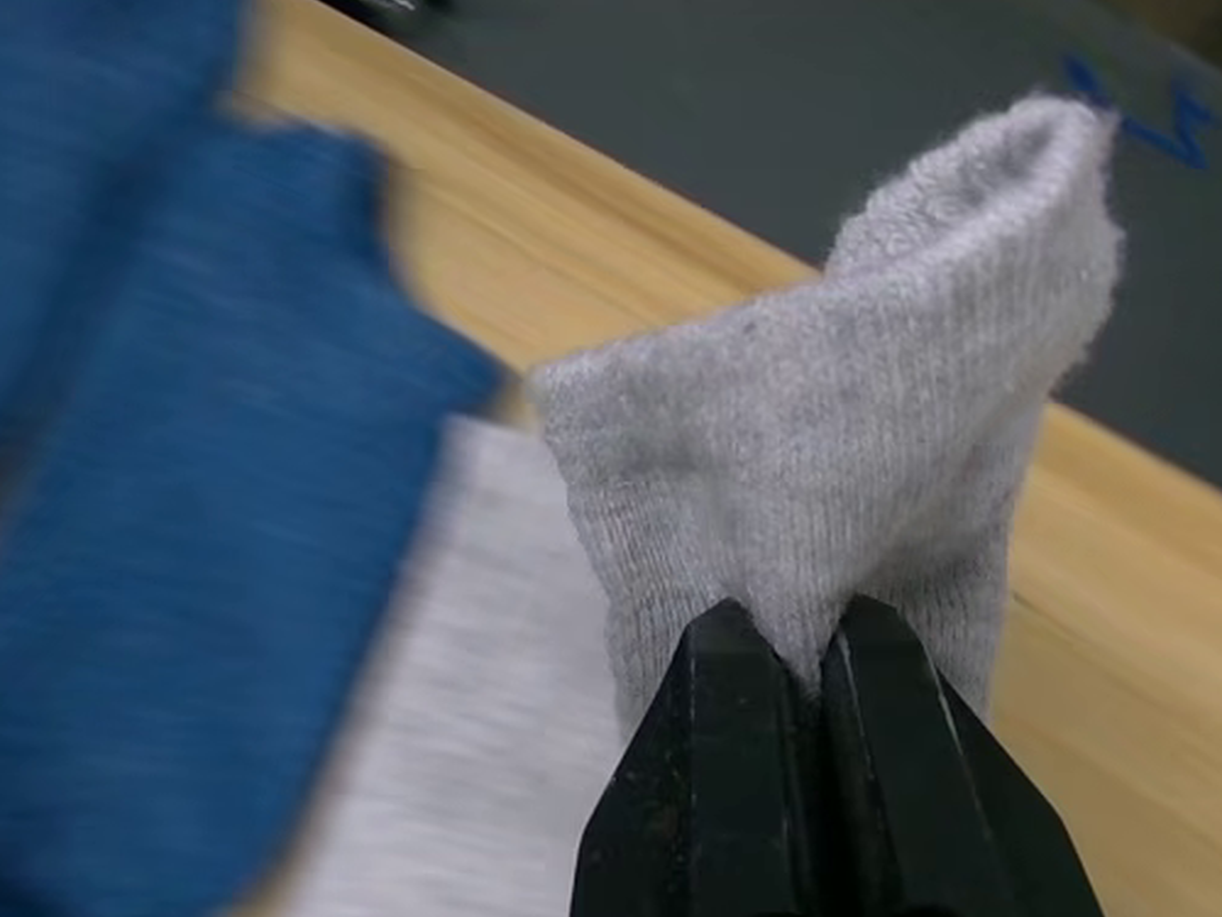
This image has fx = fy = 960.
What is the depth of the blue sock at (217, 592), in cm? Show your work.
Real span ≈ 7.2 cm
Edges: (22, 494), (359, 663)
Span in the image = √((359 - 22)² + (663 - 494)²) = 377 px
Distance = focal length · real span / span in the image = 960 · 7.2 / 377 = 18.3 cm
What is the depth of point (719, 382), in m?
0.082
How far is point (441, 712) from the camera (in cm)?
17.5
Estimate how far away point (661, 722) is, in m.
0.076
